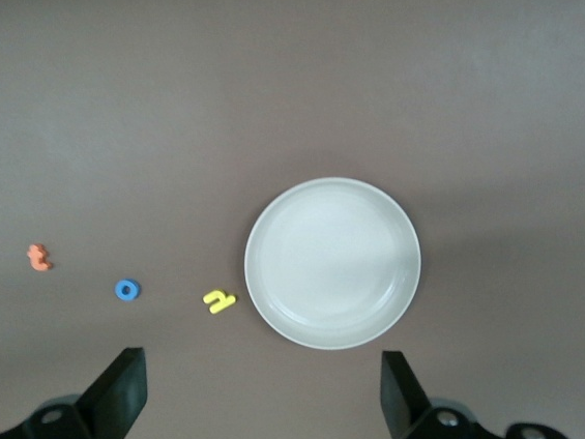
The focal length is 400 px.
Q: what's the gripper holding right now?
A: it isn't holding or touching anything.
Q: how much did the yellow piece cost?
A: can't tell from the photo
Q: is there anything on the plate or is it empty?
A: it's empty
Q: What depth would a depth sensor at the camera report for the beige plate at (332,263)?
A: 470 mm
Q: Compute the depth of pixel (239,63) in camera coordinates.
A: 436 mm
